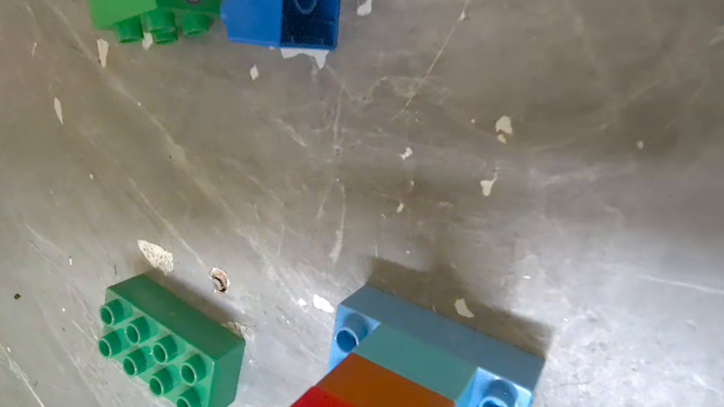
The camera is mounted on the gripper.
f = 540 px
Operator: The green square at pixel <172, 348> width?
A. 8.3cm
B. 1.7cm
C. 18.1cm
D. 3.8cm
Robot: D
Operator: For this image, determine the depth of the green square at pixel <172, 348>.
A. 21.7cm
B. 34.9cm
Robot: A
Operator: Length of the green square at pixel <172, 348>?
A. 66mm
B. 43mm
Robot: A
